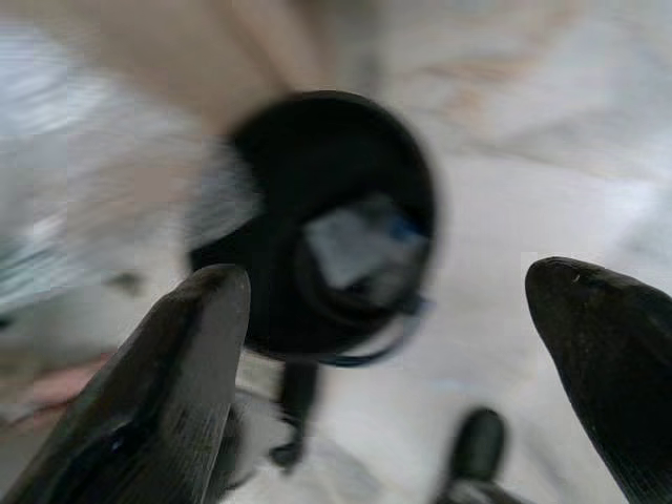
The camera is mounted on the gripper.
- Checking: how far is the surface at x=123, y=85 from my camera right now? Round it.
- around 0.44 m
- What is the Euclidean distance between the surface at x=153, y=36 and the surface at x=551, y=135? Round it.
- around 0.56 m
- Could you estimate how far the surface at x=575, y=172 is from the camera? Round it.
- around 0.62 m
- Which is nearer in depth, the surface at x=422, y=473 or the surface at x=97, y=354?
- the surface at x=422, y=473
